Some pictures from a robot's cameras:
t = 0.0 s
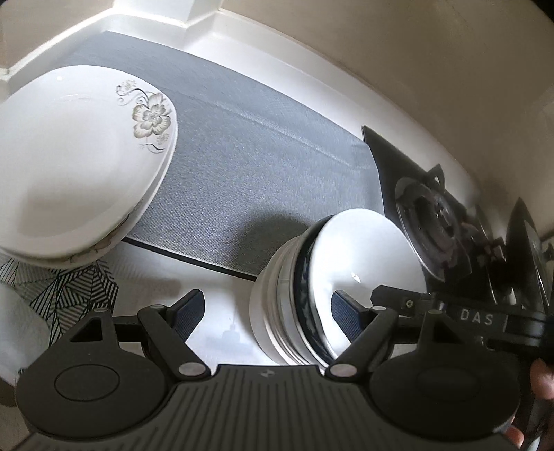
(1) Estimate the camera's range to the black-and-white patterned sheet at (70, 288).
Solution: 14.8 centimetres
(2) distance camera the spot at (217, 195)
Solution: 24.4 centimetres
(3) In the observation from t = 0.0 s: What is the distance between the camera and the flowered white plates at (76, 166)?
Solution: 16.9 centimetres
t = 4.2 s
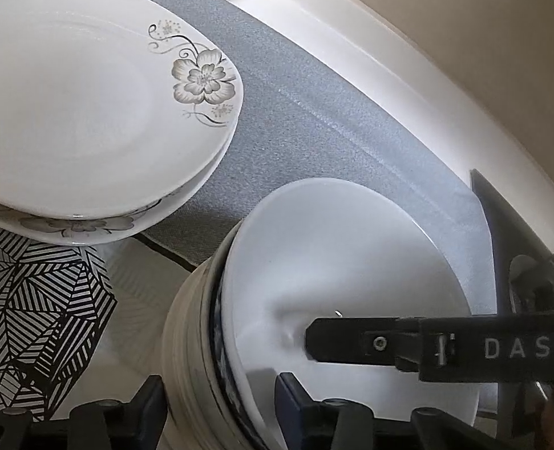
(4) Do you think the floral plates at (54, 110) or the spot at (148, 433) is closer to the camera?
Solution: the spot at (148, 433)
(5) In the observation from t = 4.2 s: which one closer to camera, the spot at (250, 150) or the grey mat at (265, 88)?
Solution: the spot at (250, 150)
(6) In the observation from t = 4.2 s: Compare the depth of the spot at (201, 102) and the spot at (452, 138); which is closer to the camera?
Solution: the spot at (201, 102)
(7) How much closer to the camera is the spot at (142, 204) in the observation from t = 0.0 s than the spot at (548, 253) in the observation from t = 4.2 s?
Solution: 36.3 centimetres
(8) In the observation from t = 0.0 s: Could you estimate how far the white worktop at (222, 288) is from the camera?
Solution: 20.7 centimetres
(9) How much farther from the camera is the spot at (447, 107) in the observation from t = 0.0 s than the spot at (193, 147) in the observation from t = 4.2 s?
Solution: 21.9 centimetres
